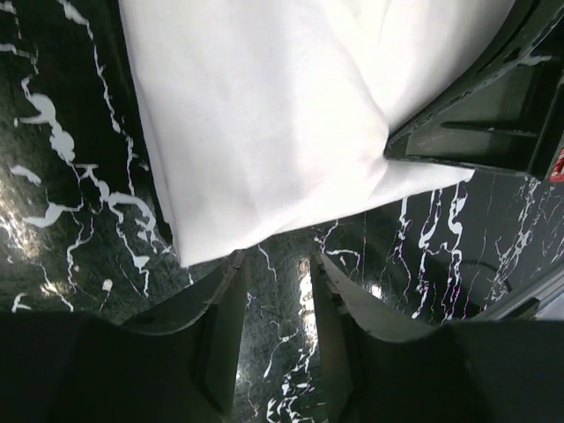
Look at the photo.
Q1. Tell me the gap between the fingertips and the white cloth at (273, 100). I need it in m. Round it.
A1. About 0.08 m

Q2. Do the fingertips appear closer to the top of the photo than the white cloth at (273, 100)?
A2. No

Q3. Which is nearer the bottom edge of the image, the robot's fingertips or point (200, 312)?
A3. Point (200, 312)

